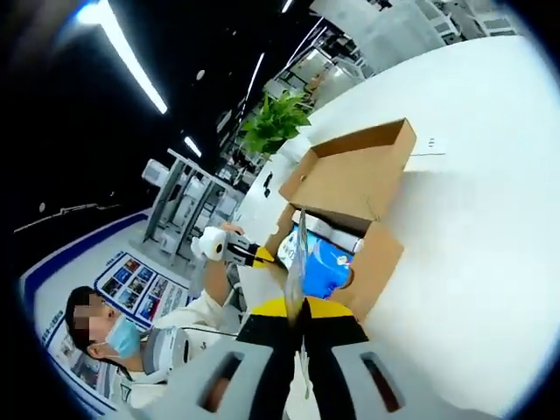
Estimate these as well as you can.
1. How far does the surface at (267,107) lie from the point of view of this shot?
Looks like 71.5 centimetres.
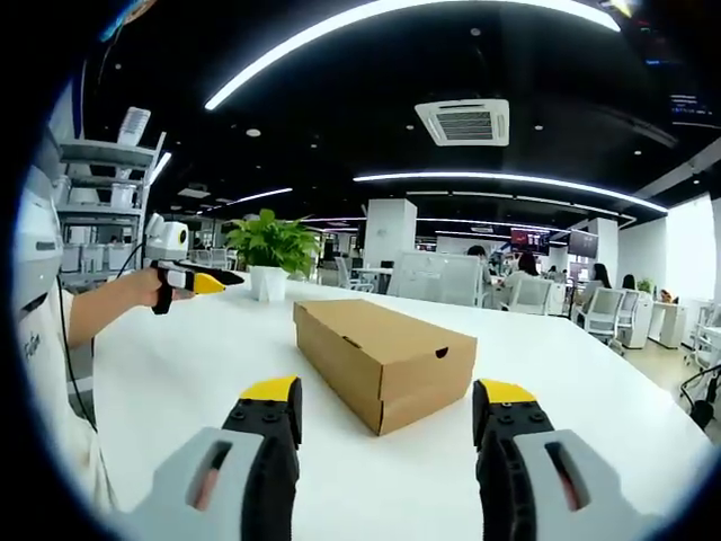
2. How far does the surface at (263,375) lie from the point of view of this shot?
Looks like 31.0 centimetres.
